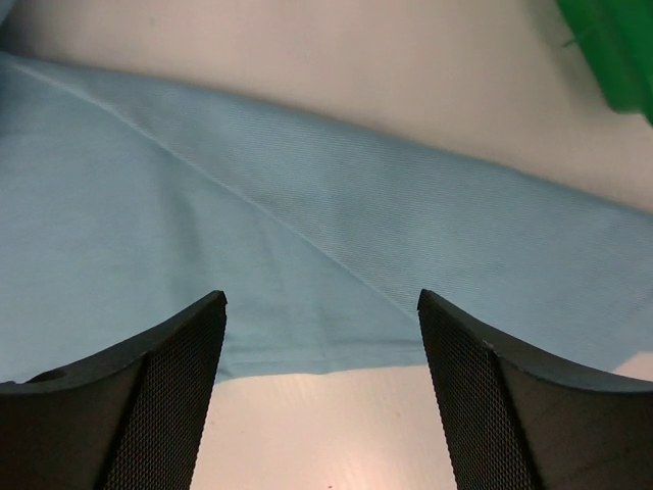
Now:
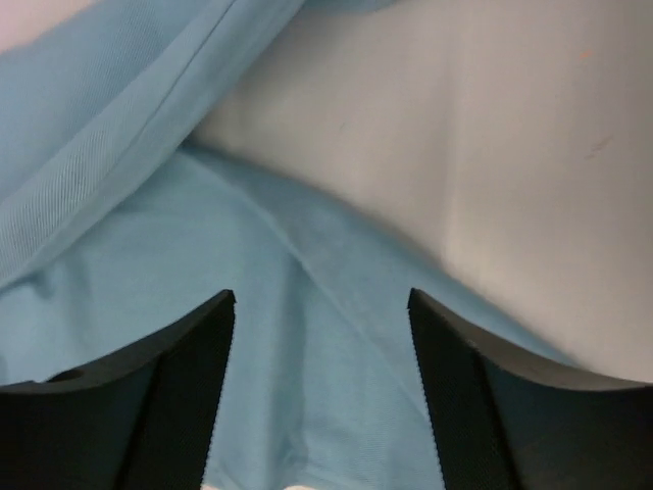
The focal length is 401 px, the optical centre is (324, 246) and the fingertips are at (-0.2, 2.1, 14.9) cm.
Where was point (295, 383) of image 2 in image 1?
[196, 270]
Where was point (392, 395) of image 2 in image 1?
[307, 255]
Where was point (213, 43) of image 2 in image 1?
out of view
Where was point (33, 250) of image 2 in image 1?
out of view
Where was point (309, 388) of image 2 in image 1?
[222, 277]
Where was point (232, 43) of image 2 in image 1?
out of view
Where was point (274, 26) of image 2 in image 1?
out of view
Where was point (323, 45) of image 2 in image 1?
out of view
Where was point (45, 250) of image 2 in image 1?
out of view
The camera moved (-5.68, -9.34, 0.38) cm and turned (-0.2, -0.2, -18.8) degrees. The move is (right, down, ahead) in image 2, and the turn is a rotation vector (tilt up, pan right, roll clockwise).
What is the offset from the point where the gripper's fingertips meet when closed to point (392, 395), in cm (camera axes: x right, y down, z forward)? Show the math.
Match in image 1: (307, 255)
Lens distortion: small
Corrected for the turn = (307, 255) rotated by (0.2, 0.2, 18.8) degrees = (307, 248)
Parallax in y = 248 - 395 = -147 px
Pixels from centre = 248 - 246 = 2 px
Depth = (focal length * move down - pixels from centre * move ahead) / parallax = (401 * (-9.34) - 2 * 0.38) / (-147) = (-3745.34 - 0.76) / (-147) = -3746.1 / (-147) = 25.5 cm
Right of the camera = (x - centre x) * depth / focal length = (392 - 324) * 25.5 / 401 = 4.3 cm
Down from the camera = (y - centre y) * depth / focal length = (395 - 246) * 25.5 / 401 = 9.5 cm
From the fingertips = (right, down, depth) - fingertips = (4.3, 9.5, 25.5) - (-0.2, 2.1, 14.9) = (4.5, 7.4, 10.6) cm
Is that point where the fingertips would close? no
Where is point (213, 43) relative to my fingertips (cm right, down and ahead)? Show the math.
Match in image 1: out of view, so can't triangulate
Depth ≈ 20.0 cm
Right of the camera = (x - centre x) * depth / focal length = (213 - 324) * 20.0 / 401 = -5.5 cm
Down from the camera = (y - centre y) * depth / focal length = (43 - 246) * 20.0 / 401 = -10.1 cm
From the fingertips = (right, down, depth) - fingertips = (-5.5, -10.1, 20.0) - (-0.2, 2.1, 14.9) = (-5.3, -12.2, 5.1) cm
Is that point where the fingertips would close? no
